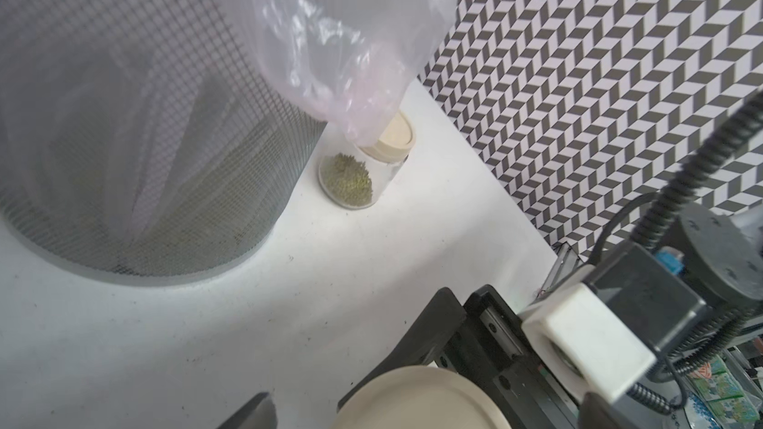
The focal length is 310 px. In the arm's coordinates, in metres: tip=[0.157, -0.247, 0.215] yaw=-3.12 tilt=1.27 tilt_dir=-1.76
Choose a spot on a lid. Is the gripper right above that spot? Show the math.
Lid: pixel (421, 427)
Where the gripper would land: (349, 425)
Offset right in the image ≈ 0.028 m
Offset up in the image ≈ 0.000 m
Image right, in the arm's axes = (cos(yaw), sin(yaw)) = (cos(-3.12), sin(-3.12)) = (-1.000, -0.022)
Image up, in the arm's axes = (-sin(yaw), cos(yaw)) = (0.022, -1.000)
Move = offset right × image right + offset up × image up = 0.028 × (-1.000, -0.022) + 0.000 × (0.022, -1.000) = (-0.028, -0.001) m
Goal = tip + move = (0.157, -0.247) + (-0.028, -0.001) = (0.129, -0.248) m
Distance to move = √((-0.028)² + (-0.001)²) = 0.028 m
Lined up (within 0.02 m)? 0.028 ≥ 0.02, so no
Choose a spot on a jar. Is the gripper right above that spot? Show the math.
Jar: pixel (357, 171)
Where the gripper would land: (349, 425)
Offset right in the image ≈ 0.015 m
Offset up in the image ≈ 0.245 m
Image right, in the arm's axes = (cos(yaw), sin(yaw)) = (cos(-3.12), sin(-3.12)) = (-1.000, -0.022)
Image up, in the arm's axes = (-sin(yaw), cos(yaw)) = (0.022, -1.000)
Move = offset right × image right + offset up × image up = 0.015 × (-1.000, -0.022) + 0.245 × (0.022, -1.000) = (-0.010, -0.245) m
Goal = tip + move = (0.157, -0.247) + (-0.010, -0.245) = (0.147, -0.492) m
Distance to move = √((-0.010)² + (-0.245)²) = 0.245 m
Lined up (within 0.02 m)? 0.245 ≥ 0.02, so no
